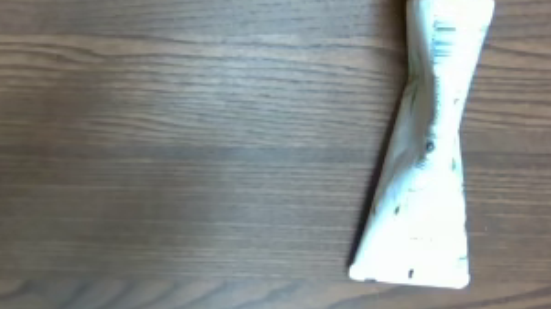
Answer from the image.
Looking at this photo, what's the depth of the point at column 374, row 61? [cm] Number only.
40.3
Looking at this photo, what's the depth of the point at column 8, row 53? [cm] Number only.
36.2
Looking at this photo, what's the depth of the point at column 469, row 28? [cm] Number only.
35.3
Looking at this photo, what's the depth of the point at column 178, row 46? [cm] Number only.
38.0
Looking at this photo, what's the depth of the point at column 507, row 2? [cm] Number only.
41.4
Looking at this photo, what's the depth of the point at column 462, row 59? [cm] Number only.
35.9
